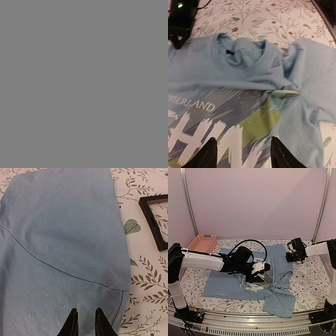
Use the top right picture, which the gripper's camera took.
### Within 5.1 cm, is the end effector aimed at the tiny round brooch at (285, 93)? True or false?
False.

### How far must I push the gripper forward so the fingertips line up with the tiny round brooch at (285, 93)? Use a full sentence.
The along-axis distance from the fingertips to the tiny round brooch at (285, 93) works out to 9.6 cm.

